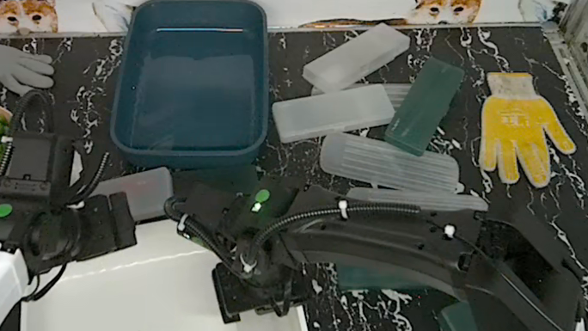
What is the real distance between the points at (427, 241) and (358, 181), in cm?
49.9
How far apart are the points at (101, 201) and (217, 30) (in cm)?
54.6
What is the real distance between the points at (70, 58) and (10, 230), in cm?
69.7
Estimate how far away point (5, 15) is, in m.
1.25
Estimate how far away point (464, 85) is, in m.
1.16
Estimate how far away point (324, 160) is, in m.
1.04
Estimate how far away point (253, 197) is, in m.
0.65
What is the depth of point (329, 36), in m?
1.24
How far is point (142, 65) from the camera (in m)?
1.17
